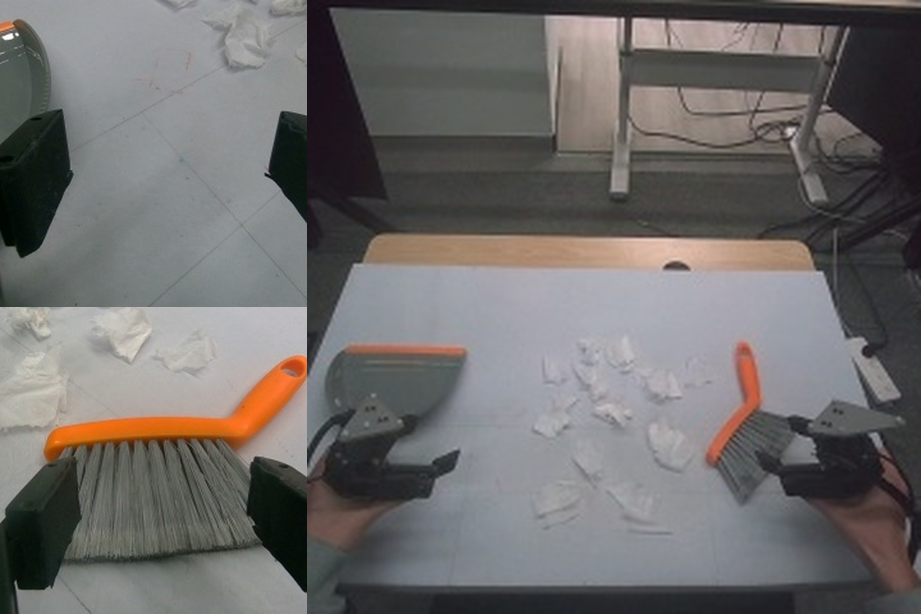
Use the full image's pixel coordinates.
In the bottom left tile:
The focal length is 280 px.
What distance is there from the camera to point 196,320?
0.260m

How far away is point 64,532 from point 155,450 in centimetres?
8.4

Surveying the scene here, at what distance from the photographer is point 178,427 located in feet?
0.530

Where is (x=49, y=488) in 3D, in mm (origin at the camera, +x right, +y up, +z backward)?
(-29, -8, -76)

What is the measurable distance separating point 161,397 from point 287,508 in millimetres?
139

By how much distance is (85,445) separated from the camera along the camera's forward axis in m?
0.155

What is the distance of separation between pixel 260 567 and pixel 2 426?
0.552ft

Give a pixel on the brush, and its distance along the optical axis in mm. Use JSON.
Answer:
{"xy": [156, 427], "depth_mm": 160}

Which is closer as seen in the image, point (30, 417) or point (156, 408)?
point (30, 417)

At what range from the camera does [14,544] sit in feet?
0.213

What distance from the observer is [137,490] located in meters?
0.143

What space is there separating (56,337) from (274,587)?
23.6cm

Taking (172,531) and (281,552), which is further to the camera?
(172,531)

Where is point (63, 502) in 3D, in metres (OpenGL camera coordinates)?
(-0.027, -0.012, -0.081)

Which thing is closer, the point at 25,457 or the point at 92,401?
the point at 25,457

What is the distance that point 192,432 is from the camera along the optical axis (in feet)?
0.529

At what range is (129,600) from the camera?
0.419 feet

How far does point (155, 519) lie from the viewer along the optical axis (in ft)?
0.444
